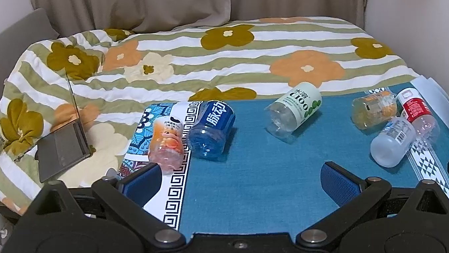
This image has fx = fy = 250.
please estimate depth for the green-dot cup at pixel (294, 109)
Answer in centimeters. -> ~41.7 cm
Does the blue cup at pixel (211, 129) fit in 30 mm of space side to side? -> No
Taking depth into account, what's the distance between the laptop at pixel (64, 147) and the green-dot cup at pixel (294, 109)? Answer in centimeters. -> ~78.8 cm
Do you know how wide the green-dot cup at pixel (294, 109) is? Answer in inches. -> ~2.4 in
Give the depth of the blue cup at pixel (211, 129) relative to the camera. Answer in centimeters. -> ~39.3 cm
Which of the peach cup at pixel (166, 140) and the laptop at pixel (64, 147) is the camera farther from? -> The laptop
